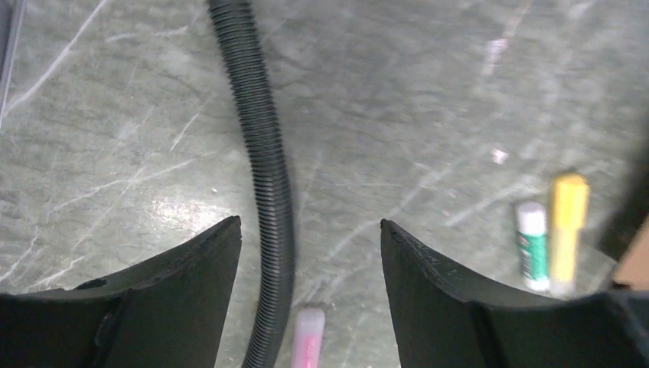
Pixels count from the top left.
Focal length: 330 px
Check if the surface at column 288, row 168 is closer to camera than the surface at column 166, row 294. Nope.
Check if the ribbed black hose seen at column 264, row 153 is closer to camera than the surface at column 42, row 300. Nope.
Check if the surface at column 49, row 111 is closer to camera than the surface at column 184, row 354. Nope.
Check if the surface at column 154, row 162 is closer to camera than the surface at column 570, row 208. Yep.
